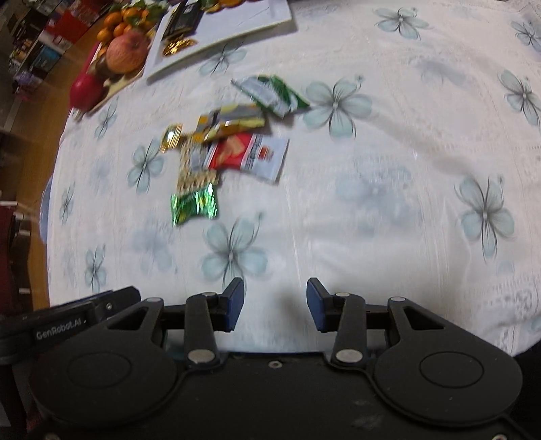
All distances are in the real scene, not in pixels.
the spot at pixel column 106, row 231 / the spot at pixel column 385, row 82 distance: 0.415 metres
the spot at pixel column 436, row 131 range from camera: 0.199 metres
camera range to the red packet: 0.240 metres
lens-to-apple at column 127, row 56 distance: 0.307 metres
